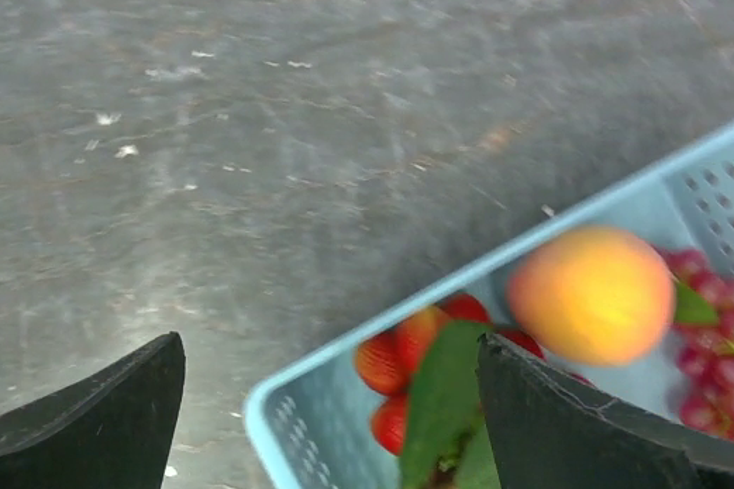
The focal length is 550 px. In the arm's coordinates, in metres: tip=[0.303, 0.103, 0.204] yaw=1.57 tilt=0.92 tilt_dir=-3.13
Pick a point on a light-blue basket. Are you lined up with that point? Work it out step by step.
Light-blue basket: at (716, 196)
Where the gripper would land if lowered straight down: (337, 316)
Gap right in the image ≈ 0.214 m
Gap up in the image ≈ 0.067 m
Image right, in the arm's axes = (cos(yaw), sin(yaw)) = (cos(1.57), sin(1.57)) = (0.001, 1.000)
Image up, in the arm's axes = (-sin(yaw), cos(yaw)) = (-1.000, 0.001)
Move = gap right × image right + gap up × image up = 0.214 × (0.001, 1.000) + 0.067 × (-1.000, 0.001) = (-0.067, 0.214) m
Goal = tip + move = (0.303, 0.103) + (-0.067, 0.214) = (0.236, 0.317) m
Distance to move = √((-0.067)² + 0.214²) = 0.224 m
Lined up (within 0.02 m)? 0.224 ≥ 0.02, so no
